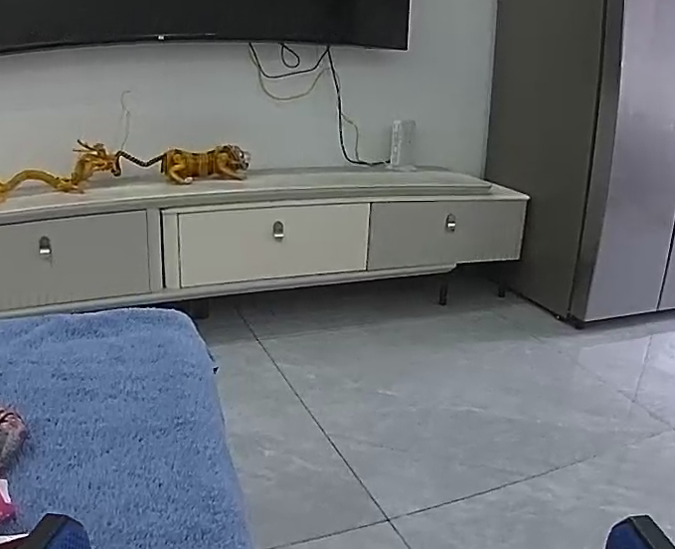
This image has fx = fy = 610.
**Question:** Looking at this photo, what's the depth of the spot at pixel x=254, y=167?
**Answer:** 1.93 m

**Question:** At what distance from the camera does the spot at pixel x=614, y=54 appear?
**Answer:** 1.62 m

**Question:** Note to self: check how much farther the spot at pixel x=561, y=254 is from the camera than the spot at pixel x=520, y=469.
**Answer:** 0.75 m

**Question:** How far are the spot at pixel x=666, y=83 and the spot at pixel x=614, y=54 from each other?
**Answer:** 0.24 m

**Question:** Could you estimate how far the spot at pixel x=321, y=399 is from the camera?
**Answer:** 1.41 m

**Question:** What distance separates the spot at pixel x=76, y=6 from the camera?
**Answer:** 1.51 m

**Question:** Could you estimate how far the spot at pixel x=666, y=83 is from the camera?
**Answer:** 1.70 m

